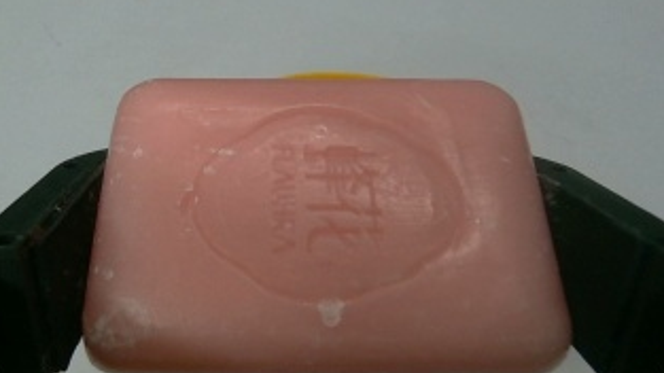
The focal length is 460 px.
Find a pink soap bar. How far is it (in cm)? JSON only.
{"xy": [323, 238], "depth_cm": 7.5}
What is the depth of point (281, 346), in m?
0.07
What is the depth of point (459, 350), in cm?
6.9
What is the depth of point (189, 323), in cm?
7.0
